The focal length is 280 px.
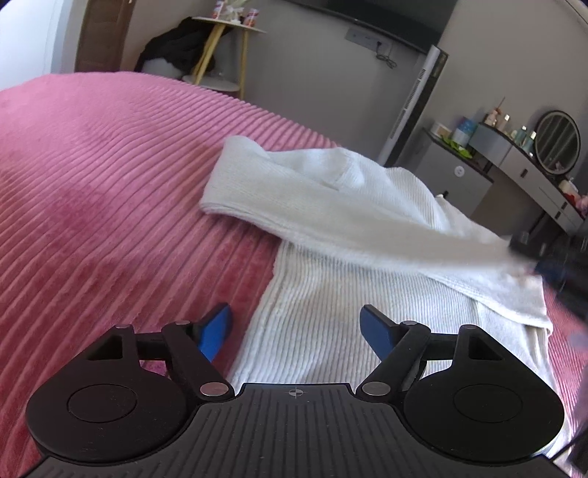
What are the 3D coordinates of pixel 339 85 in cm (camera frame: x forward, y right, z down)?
(149.5, 26.9, -100.3)

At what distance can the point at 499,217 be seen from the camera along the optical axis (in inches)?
59.00

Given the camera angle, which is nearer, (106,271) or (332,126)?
(106,271)

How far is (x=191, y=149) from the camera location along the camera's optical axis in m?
0.292

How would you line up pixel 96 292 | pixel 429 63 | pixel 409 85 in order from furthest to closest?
1. pixel 409 85
2. pixel 429 63
3. pixel 96 292

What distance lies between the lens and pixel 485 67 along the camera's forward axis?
41.39 inches

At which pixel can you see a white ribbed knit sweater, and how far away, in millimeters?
(342,294), 197 millimeters

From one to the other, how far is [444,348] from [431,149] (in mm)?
1290

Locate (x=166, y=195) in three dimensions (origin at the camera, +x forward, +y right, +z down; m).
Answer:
(0.218, -0.114, -0.043)

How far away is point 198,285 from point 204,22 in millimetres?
1960

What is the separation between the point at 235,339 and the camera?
14.9 cm

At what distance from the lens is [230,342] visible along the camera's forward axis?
0.147m

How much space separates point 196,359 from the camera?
7.5cm

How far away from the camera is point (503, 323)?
0.793ft

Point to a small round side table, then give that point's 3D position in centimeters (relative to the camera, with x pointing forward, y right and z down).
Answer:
(228, 44), at (149.2, -47.2, -139.7)

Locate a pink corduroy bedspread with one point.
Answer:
(110,221)

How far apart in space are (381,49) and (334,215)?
5.348 ft

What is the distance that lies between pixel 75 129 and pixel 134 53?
7.816 ft

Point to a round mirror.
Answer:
(555,143)

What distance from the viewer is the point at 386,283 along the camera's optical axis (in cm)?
21.8

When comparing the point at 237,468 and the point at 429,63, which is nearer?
the point at 237,468
